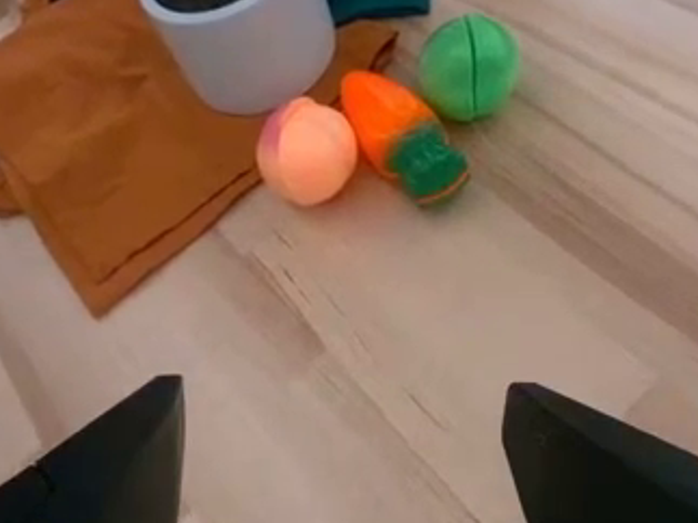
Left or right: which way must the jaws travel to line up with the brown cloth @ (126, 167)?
left
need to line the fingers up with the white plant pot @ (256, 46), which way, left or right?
left
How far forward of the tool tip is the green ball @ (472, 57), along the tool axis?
approx. 0.253 m
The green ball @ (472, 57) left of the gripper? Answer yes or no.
no
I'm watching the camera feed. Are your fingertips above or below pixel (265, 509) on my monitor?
above
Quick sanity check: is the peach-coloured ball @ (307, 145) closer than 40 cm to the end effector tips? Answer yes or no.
yes
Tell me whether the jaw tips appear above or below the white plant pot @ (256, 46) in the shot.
below
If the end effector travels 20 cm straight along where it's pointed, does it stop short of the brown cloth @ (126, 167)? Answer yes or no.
yes
